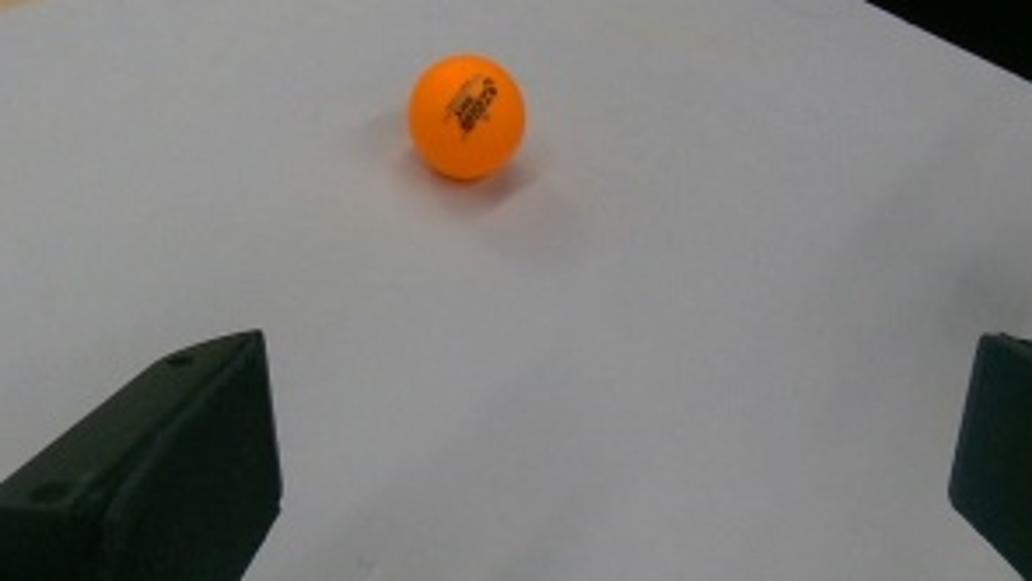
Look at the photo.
The distance from the camera to the orange ball is 24.1 centimeters.
The breadth of the orange ball is about 3.7 centimeters.
